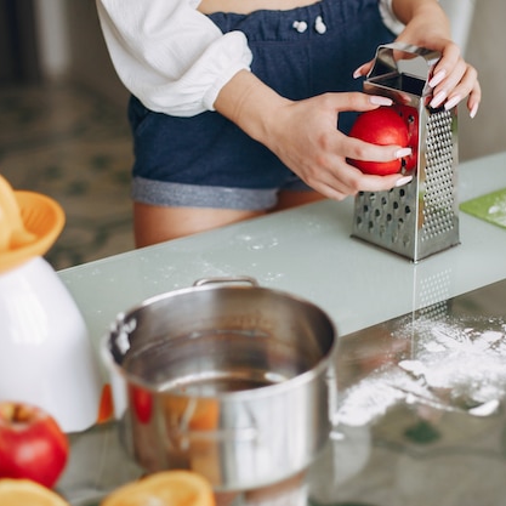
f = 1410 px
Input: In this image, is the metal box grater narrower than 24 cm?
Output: Yes.
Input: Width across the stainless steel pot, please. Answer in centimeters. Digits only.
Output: 17.5
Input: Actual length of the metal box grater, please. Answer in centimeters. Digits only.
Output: 20.1
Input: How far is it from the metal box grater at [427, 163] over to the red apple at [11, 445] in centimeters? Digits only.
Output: 52.3
